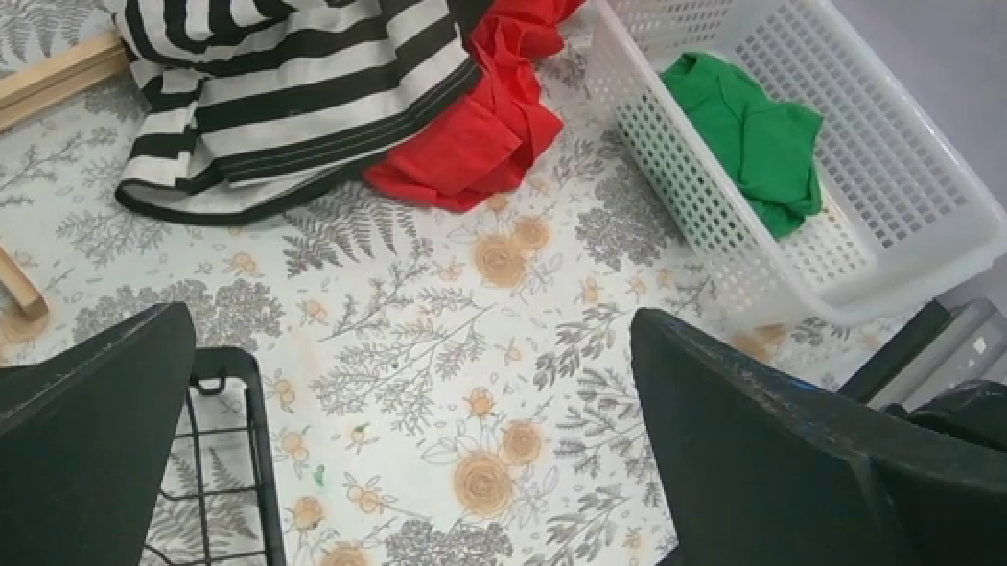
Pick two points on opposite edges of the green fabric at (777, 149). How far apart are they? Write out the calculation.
True span: about 17.5 cm
Edge pixels: (710, 56), (819, 208)
Span in pixels = sqrt((819 - 710)^2 + (208 - 56)^2) = 187 px
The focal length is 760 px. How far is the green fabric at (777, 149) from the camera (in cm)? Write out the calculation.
Depth = focal length * true span / span in pixels = 760 * 17.5 / 187 = 71.1 cm
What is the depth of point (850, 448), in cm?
7.8
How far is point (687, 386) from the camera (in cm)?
11.9
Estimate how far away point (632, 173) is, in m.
0.674
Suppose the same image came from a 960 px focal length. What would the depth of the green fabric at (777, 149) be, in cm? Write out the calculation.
Depth = focal length * true span / span in pixels = 960 * 17.5 / 187 = 89.8 cm
